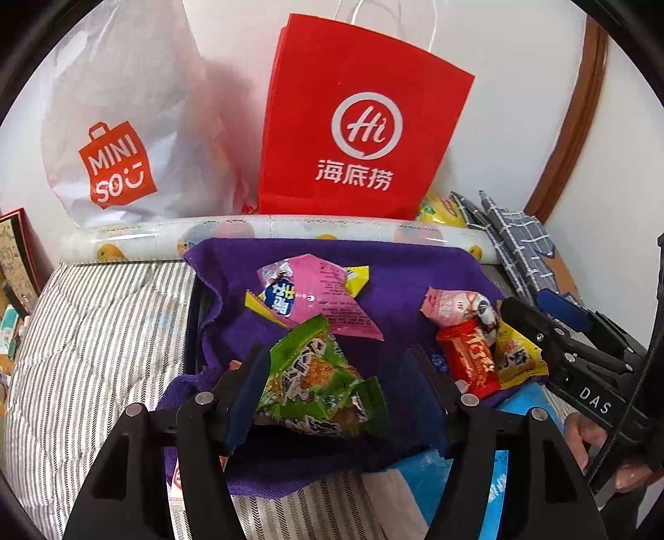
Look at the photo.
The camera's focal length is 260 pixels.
distance the point at (x=135, y=225) and the point at (x=477, y=392)
Give it in centimetres. Return JSON. Answer: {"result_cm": 36.0}
Can you estimate how far the point at (x=510, y=429) is from the point at (x=320, y=204)? Give it in centimetres. Return JSON. Answer: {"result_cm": 30.3}
How much extra depth does the point at (x=169, y=252) have over the point at (x=510, y=429)? Give it in centimetres. Return JSON. Answer: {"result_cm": 16.3}
